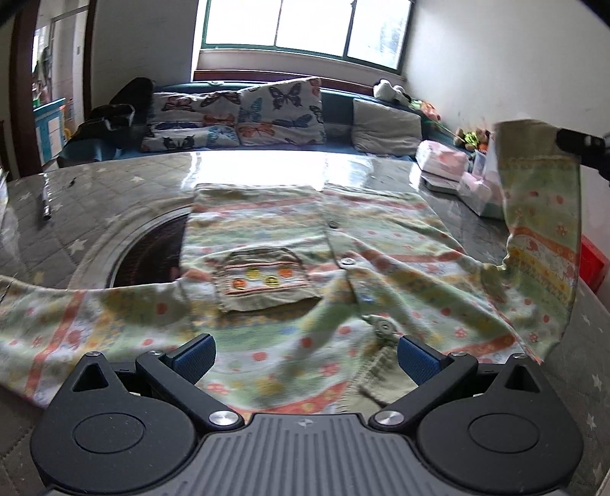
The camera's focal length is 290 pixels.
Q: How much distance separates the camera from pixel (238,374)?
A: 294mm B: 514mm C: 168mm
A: C: 168mm
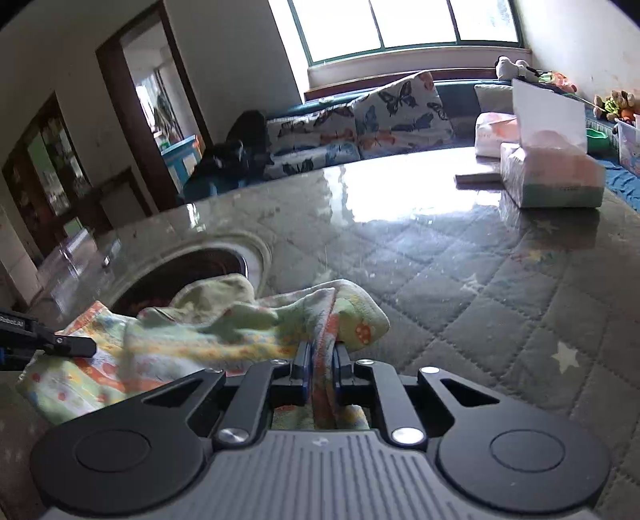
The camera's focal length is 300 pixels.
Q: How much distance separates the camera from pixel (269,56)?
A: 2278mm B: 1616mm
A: B: 1616mm
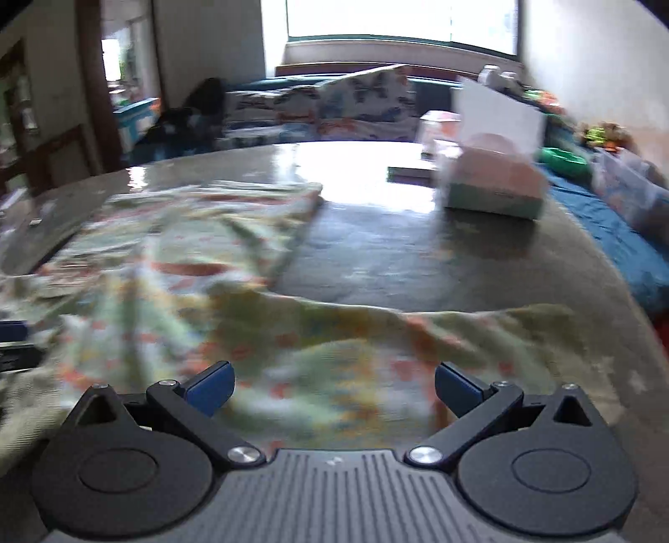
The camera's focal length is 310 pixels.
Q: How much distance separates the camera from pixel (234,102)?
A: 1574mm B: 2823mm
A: A: 1574mm
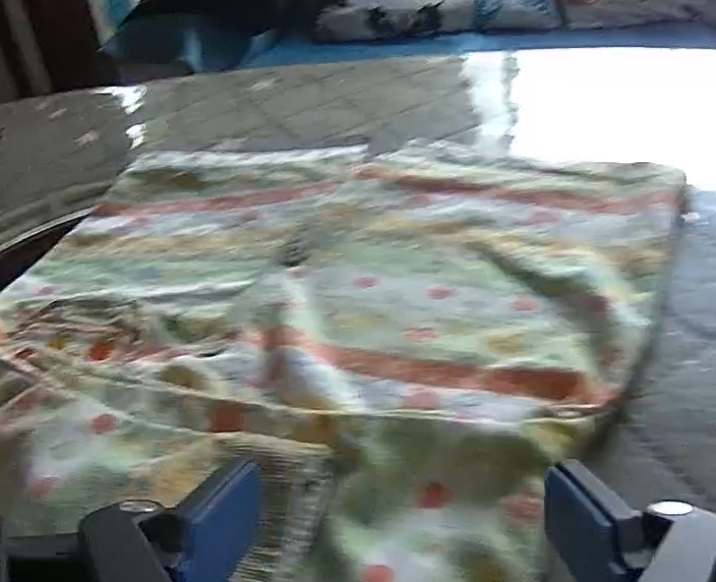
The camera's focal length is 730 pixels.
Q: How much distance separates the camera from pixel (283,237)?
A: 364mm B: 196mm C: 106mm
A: A: 364mm
